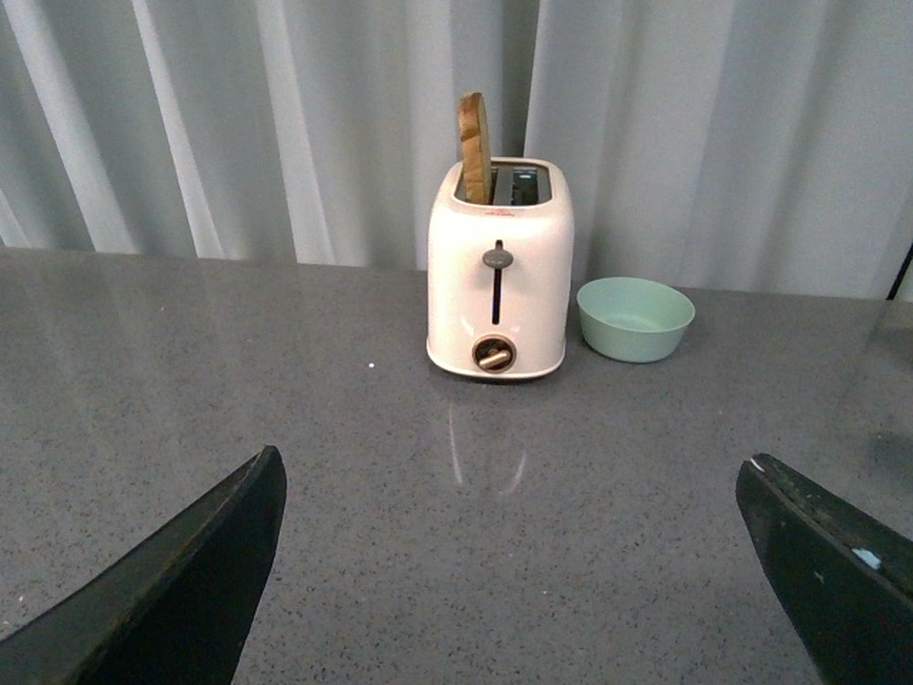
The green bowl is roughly 0.113m across.
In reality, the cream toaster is 0.121m wide.
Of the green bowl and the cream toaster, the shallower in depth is the cream toaster.
